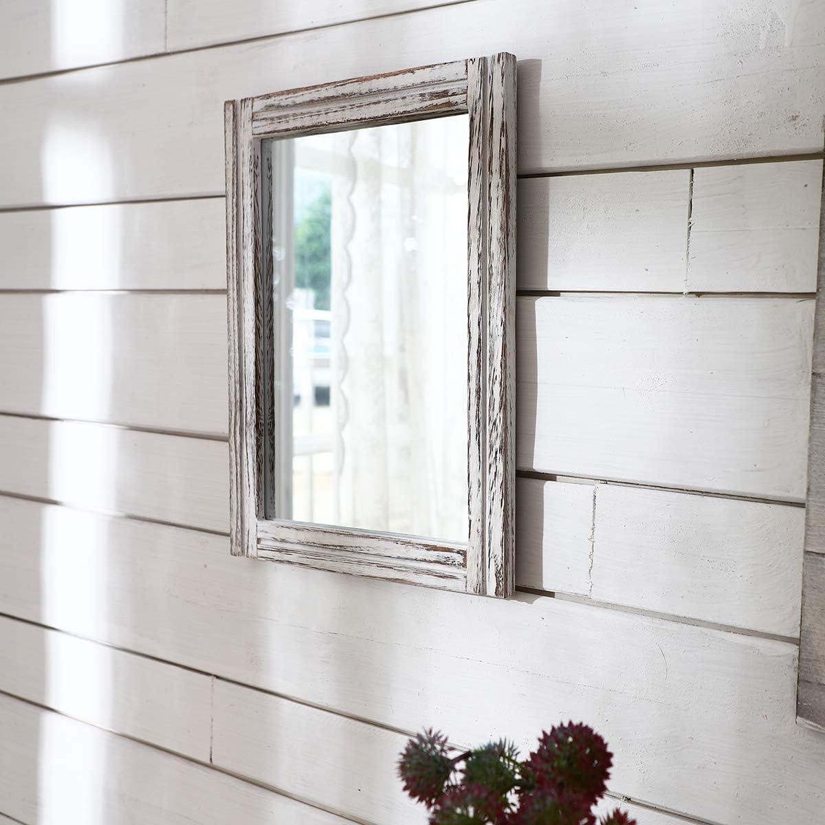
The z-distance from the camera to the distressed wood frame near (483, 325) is 104.4 centimeters.
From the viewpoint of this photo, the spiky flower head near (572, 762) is 84.2 centimeters away.
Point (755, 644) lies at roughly 97.0 centimeters from the camera.
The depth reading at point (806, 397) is 94.7 centimeters.
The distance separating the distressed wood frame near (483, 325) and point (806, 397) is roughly 24.7 centimeters.
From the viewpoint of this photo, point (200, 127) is 121.1 centimeters away.
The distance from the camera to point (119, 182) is 126.6 centimeters.
